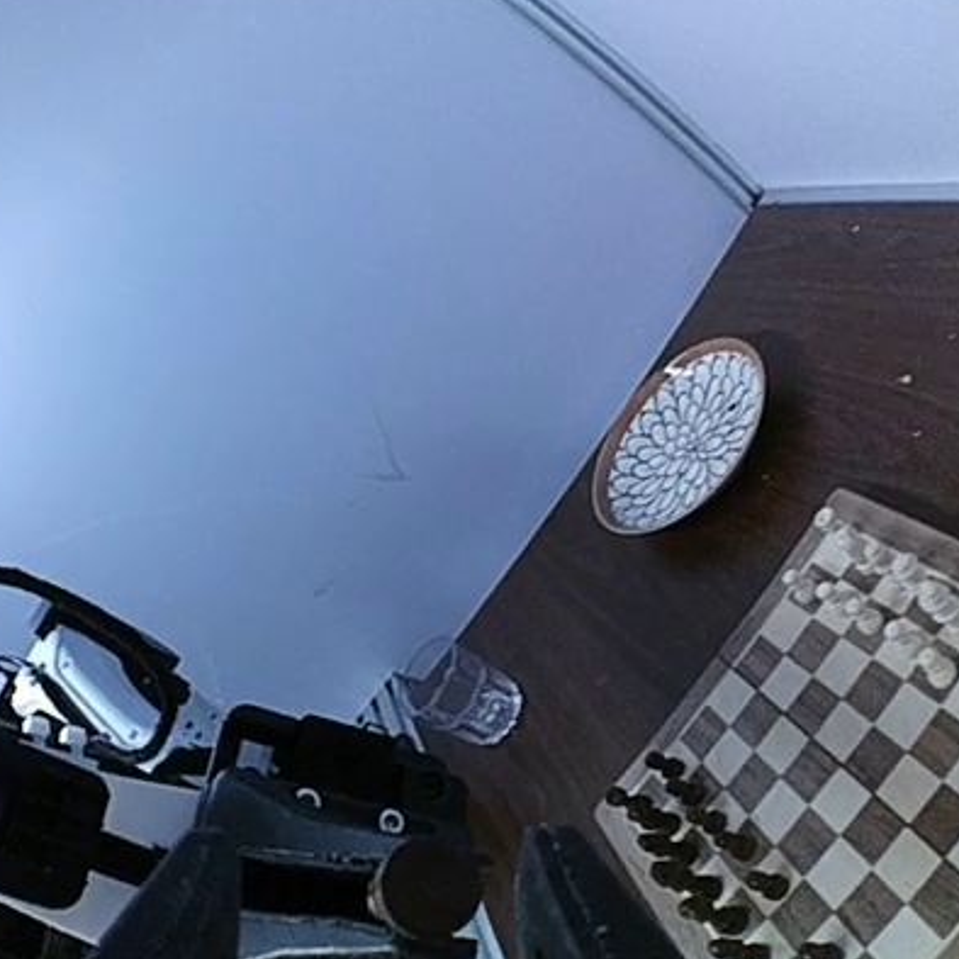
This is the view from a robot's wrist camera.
(1) Is 0.2 meters more than the distance from the fingertips to the dark pawn at (772, 884)?
Solution: no
(2) How far do I need to slide sideways to line up with the board at (923, 828)?
Solution: Roughly 0.273 meters to the right for the board at (923, 828).
(3) How far forward of the tool tip is the board at (923, 828), along the tool axis?
Solution: I'd say 0.143 meters.
